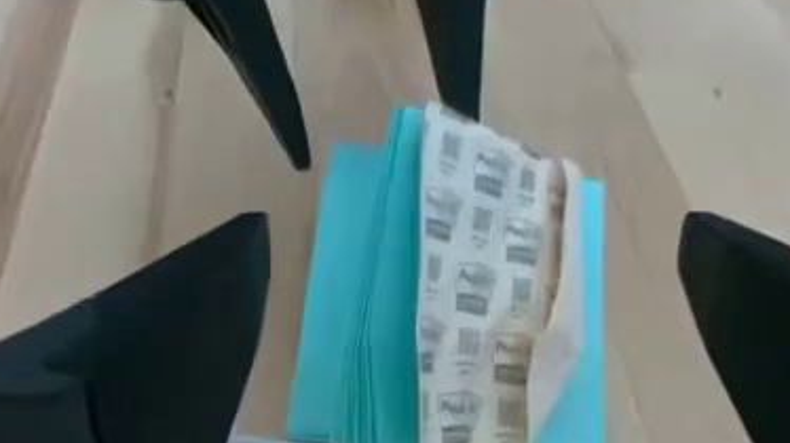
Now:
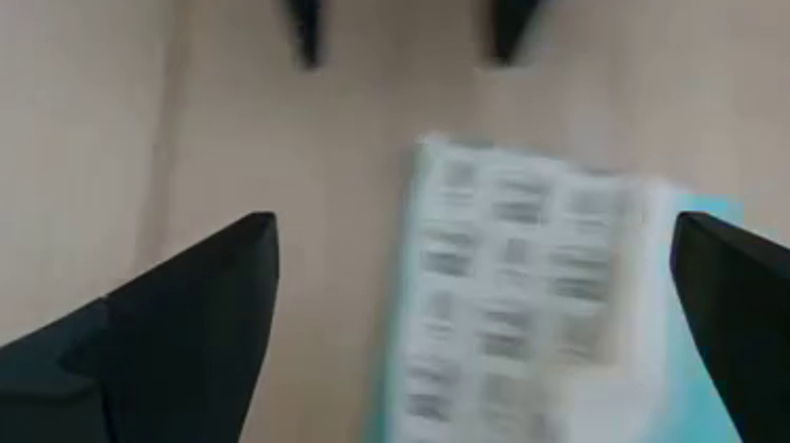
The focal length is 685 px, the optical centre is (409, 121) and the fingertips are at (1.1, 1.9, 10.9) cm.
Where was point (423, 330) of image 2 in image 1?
[424, 290]
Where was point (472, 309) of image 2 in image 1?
[454, 272]
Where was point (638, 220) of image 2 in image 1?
[562, 196]
